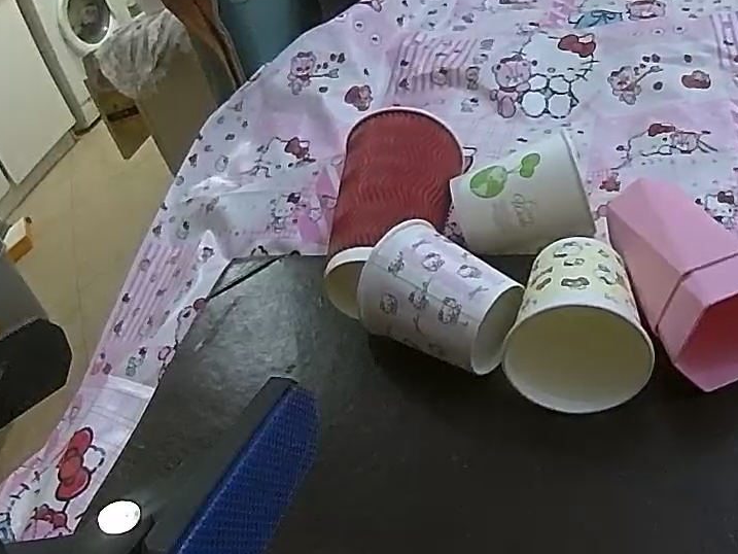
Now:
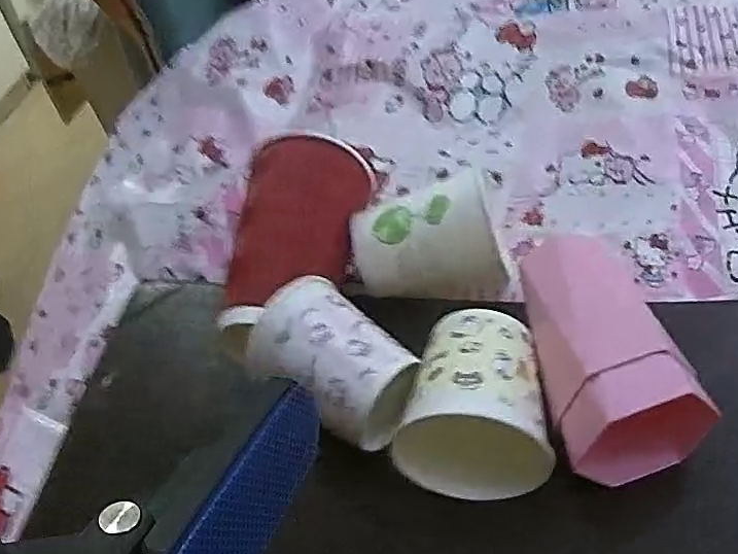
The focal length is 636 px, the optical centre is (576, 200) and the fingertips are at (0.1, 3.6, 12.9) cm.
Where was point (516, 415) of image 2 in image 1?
[622, 310]
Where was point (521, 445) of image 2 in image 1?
[627, 339]
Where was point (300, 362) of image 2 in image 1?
[413, 286]
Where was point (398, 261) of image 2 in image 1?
[495, 213]
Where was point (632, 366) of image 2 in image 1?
[720, 264]
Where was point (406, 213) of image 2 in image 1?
[500, 170]
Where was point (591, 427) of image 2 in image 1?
[688, 318]
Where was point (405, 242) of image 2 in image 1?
[500, 195]
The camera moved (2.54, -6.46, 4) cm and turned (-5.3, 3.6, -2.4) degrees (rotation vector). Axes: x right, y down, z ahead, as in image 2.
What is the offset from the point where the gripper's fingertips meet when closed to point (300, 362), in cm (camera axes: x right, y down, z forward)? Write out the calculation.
Match in image 1: (413, 286)
Lens distortion: too large to triangulate
Depth ≈ 27.1 cm
Right of the camera ≈ -12.9 cm
Down from the camera ≈ 7.6 cm
From the fingertips = (right, down, depth) − fingertips = (-12.9, 7.6, 27.1) − (0.1, 3.6, 12.9) = (-13.0, 4.0, 14.2) cm
Between the fingers? no
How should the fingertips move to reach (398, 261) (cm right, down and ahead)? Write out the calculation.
Match in image 1: (495, 213)
Lens distortion: small
With the camera's turn undone = (495, 213) rotated by (5.3, -3.6, 2.4) degrees = (454, 150)
Shift in y = 150 − 261 = -111 px
Pixels from centre = 150 − 200 = -50 px
Depth = (focal length × move down − pixels from centre × move ahead) / shift = (636 × (-6.46) − (-50) × 4) / (-111) = (-4108.56 − (-200)) / (-111) = -3908.56 / (-111) = 35.2 cm
Right of the camera ≈ -10.1 cm
Down from the camera ≈ 3.4 cm
From the fingertips = (right, down, depth) − fingertips = (-10.1, 3.4, 35.2) − (0.1, 3.6, 12.9) = (-10.2, -0.2, 22.3) cm
Between the fingers? no
